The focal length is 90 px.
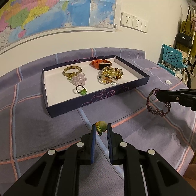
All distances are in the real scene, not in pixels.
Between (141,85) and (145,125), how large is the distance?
14.4cm

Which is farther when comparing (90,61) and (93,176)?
(90,61)

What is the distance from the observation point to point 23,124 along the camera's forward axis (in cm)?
14.2

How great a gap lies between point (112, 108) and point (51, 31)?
359 mm

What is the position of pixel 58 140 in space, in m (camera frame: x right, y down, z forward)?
(-0.067, 0.071, 0.133)

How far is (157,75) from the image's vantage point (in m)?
0.349

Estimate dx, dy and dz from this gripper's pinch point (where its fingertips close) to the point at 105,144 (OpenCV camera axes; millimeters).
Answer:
(9, 32, 9)

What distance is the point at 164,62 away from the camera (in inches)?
27.95

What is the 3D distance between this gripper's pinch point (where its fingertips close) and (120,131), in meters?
0.049

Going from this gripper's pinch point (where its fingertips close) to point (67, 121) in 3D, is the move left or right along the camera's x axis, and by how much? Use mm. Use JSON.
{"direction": "left", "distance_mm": 60}

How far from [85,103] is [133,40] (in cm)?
53.5

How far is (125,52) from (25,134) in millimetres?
575

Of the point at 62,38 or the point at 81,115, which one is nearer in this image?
the point at 81,115

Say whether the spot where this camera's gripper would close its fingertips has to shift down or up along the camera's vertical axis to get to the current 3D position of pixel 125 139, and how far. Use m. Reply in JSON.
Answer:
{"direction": "down", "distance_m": 0.029}

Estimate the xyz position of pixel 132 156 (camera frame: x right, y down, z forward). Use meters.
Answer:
(0.027, 0.046, 0.058)

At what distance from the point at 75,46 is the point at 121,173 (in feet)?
1.456

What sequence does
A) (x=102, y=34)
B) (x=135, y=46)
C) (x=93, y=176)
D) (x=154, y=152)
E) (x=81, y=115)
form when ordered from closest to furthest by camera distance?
(x=154, y=152), (x=93, y=176), (x=81, y=115), (x=102, y=34), (x=135, y=46)

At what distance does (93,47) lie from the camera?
40.0cm

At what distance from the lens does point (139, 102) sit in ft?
0.701

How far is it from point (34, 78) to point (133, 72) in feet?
1.181

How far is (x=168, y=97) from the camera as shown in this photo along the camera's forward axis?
0.407 feet

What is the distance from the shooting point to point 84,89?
217mm

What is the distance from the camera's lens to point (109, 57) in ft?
1.198

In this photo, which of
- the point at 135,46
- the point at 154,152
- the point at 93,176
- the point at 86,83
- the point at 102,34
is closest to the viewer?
the point at 154,152

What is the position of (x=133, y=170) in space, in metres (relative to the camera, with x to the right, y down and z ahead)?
(0.024, 0.049, 0.045)

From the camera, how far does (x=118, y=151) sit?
0.226 feet

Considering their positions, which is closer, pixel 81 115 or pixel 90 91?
pixel 81 115
